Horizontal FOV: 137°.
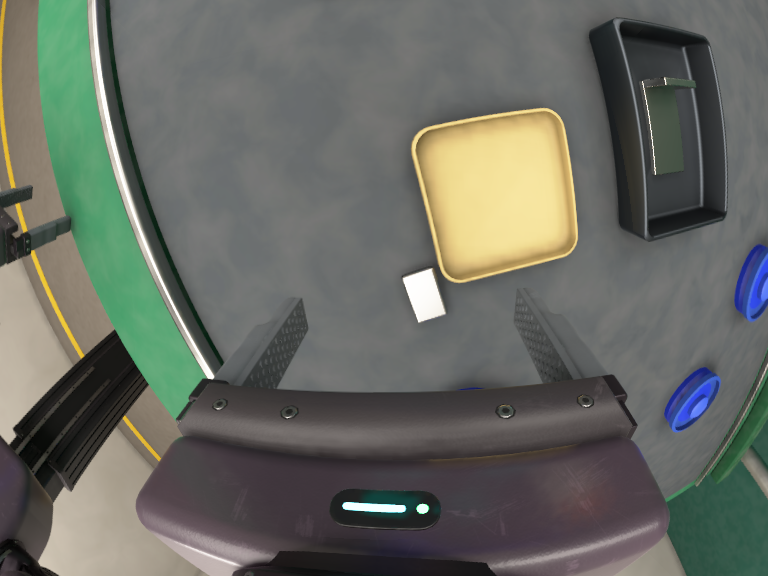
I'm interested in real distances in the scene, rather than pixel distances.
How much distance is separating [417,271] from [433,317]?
0.155 ft

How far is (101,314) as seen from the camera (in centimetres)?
123.7

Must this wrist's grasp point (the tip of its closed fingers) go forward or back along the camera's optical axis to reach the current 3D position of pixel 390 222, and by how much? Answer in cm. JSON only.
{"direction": "forward", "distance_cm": 10.0}

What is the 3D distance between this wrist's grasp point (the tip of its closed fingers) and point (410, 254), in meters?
0.119

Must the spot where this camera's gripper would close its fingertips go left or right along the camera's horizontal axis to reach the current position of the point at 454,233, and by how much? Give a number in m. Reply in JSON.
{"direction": "right", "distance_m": 0.047}

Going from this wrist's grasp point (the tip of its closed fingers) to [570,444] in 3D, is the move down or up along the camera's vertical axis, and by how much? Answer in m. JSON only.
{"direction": "down", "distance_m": 0.022}

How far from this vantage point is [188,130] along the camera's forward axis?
0.746 ft

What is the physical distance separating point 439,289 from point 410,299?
2.7cm

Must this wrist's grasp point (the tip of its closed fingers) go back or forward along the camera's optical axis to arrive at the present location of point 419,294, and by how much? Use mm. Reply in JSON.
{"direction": "forward", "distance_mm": 118}

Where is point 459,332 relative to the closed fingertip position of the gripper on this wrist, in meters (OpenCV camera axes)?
(0.061, 0.032, 0.143)

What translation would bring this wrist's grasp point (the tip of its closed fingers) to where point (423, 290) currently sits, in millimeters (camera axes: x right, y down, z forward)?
(22, -9, 116)

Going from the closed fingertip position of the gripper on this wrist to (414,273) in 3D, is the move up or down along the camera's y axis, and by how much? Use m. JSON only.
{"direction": "up", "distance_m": 0.024}

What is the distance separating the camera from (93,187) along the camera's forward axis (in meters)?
0.250

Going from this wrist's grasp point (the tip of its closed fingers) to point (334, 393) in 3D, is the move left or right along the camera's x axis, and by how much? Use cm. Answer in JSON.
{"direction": "left", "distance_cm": 2.5}

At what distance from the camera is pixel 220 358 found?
336mm

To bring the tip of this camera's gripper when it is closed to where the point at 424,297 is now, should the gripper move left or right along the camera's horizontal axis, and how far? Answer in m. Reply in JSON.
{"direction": "right", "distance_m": 0.023}

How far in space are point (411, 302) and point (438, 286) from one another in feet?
0.092

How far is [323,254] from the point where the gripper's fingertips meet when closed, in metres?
0.136

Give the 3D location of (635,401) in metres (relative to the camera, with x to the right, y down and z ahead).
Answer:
(0.380, 0.171, 0.358)

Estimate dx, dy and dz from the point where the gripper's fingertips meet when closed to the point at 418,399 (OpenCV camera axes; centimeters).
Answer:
(-0.5, 1.5, -9.1)
